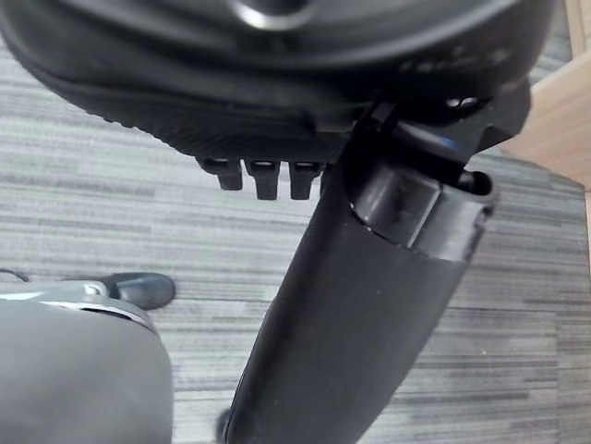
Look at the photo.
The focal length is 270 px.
1. How far apart are the spot at (437, 313) and the spot at (297, 376) in real space, point to point? Use centimeters.
3.2 centimetres
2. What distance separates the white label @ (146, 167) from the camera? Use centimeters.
can't see any white label
3. Can you see the pale wooden cabinet panel? Reply YES or NO.
YES
